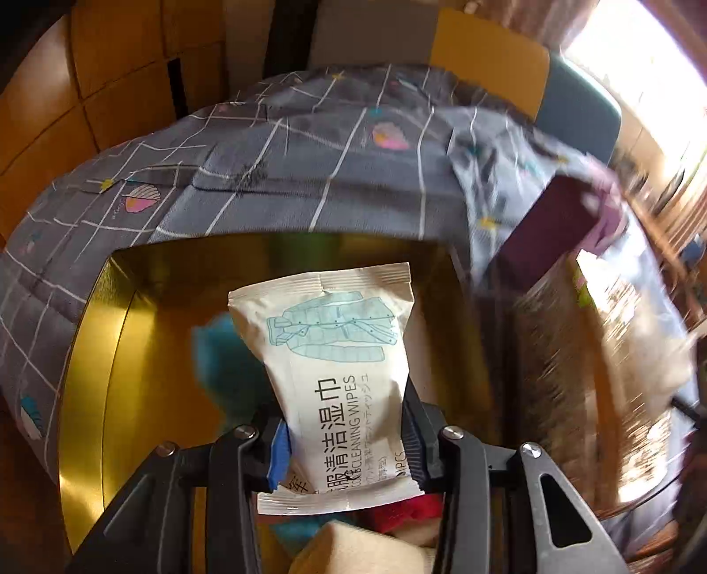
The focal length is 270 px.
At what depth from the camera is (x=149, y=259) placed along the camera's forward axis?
17.5 cm

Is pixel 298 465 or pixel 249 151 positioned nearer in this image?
pixel 298 465

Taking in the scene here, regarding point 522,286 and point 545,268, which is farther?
point 522,286

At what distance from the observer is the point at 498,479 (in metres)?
0.061

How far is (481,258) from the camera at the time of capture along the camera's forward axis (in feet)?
0.817

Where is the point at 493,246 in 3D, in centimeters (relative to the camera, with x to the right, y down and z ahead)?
(16.1, -6.7, 26.1)

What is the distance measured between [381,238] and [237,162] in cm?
24.2

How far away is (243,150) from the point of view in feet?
0.969

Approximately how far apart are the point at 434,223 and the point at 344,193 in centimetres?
10.0

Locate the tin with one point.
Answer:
(89, 375)

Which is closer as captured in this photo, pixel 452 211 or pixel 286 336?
pixel 286 336

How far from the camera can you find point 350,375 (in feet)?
0.306

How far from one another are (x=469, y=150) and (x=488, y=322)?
342 mm

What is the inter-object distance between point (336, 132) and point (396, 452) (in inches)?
15.21

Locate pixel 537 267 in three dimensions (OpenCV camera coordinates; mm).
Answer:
(178, -37, 205)

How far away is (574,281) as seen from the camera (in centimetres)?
12.7

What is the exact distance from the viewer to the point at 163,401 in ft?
0.524

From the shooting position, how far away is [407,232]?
0.829 ft
